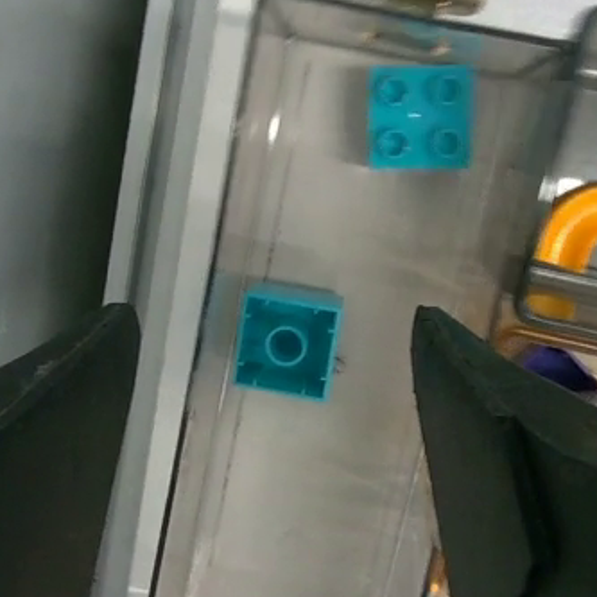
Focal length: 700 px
Horizontal side of the fingertips where the purple brick at pixel (551, 363) appears: right
To reach the lego at pixel (287, 323), the purple brick at pixel (551, 363) would have to move horizontally in the image, toward the left.
